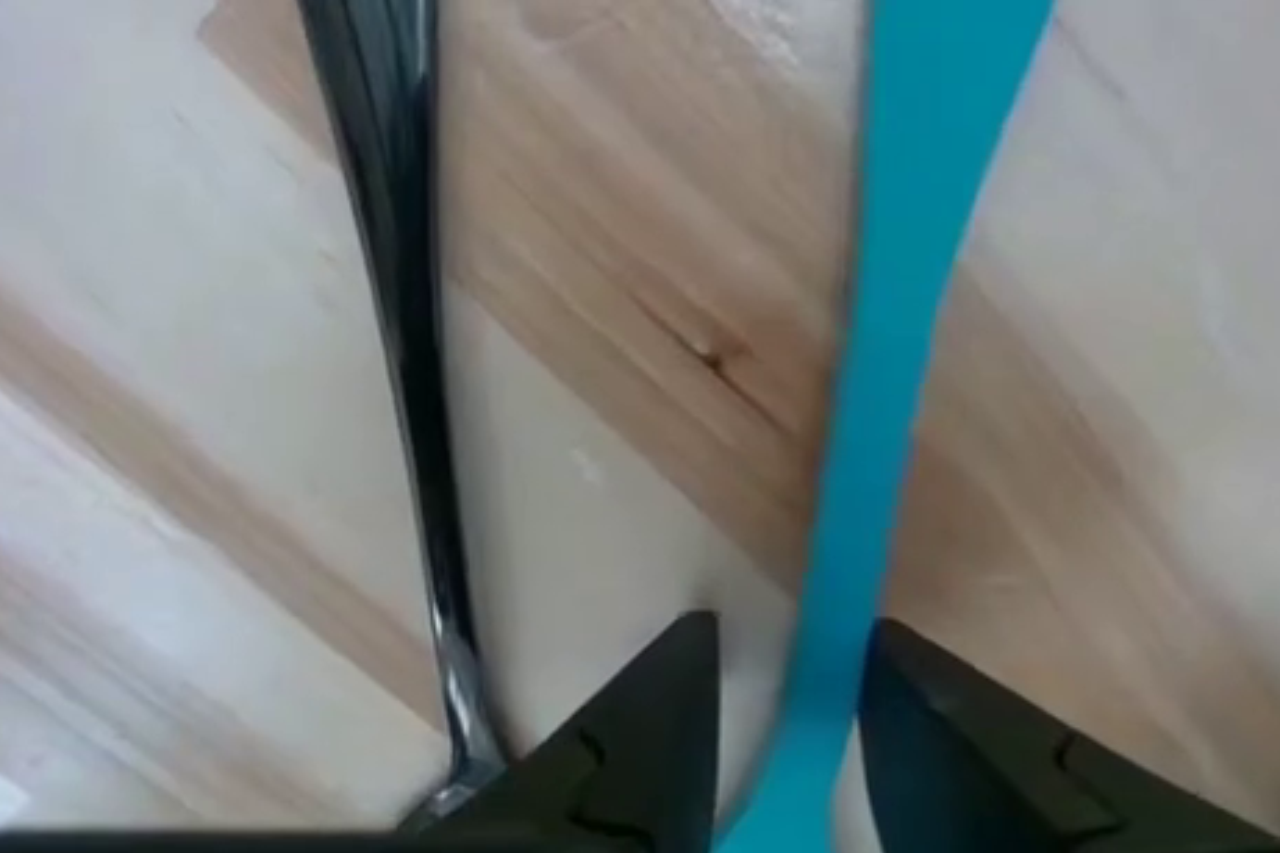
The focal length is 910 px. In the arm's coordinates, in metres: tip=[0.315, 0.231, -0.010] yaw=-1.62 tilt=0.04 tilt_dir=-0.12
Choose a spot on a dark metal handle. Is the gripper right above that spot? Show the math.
Dark metal handle: pixel (390, 273)
Going straight down, the gripper lands at: (796, 650)
Offset right in the image ≈ -0.043 m
Offset up in the image ≈ 0.045 m
Image right, in the arm's axes = (cos(yaw), sin(yaw)) = (cos(-1.62), sin(-1.62)) = (-0.049, -0.999)
Image up, in the arm's axes = (-sin(yaw), cos(yaw)) = (0.999, -0.049)
Move = offset right · image right + offset up · image up = -0.043 · (-0.049, -0.999) + 0.045 · (0.999, -0.049) = (0.047, 0.041) m
Goal = tip + move = (0.315, 0.231) + (0.047, 0.041) = (0.362, 0.272) m
Distance to move = √(0.047² + 0.041²) = 0.062 m
Lined up (within 0.02 m)? 0.062 ≥ 0.02, so no
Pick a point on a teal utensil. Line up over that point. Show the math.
Teal utensil: pixel (914, 273)
Going straight down, the gripper lands at: (796, 650)
Offset right in the image ≈ 0.012 m
Offset up in the image ≈ 0.045 m
Image right, in the arm's axes = (cos(yaw), sin(yaw)) = (cos(-1.62), sin(-1.62)) = (-0.049, -0.999)
Image up, in the arm's axes = (-sin(yaw), cos(yaw)) = (0.999, -0.049)
Move = offset right · image right + offset up · image up = 0.012 · (-0.049, -0.999) + 0.045 · (0.999, -0.049) = (0.044, -0.014) m
Goal = tip + move = (0.315, 0.231) + (0.044, -0.014) = (0.359, 0.217) m
Distance to move = √(0.044² + (-0.014)²) = 0.046 m
Lined up already (within 0.02 m)? 0.046 ≥ 0.02, so no
